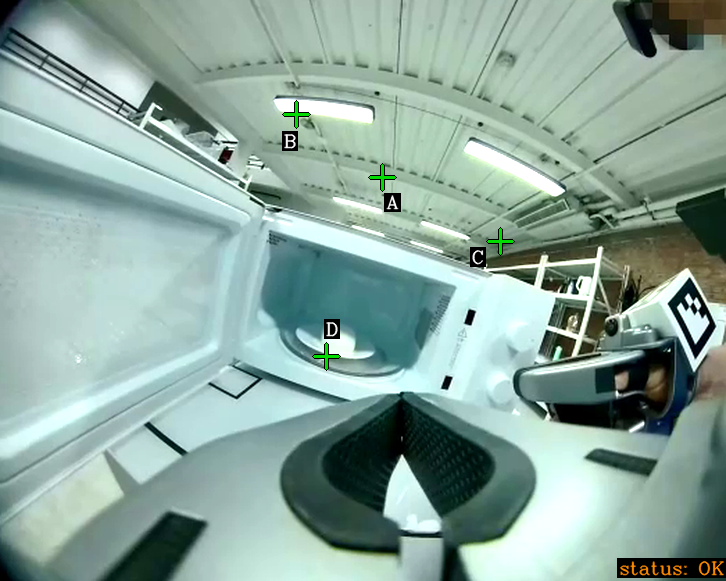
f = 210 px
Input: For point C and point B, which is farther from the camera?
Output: Point C is deeper.
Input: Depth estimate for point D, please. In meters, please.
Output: Roughly 0.33 m.
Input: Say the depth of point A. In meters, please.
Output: Depth: 3.35 m.
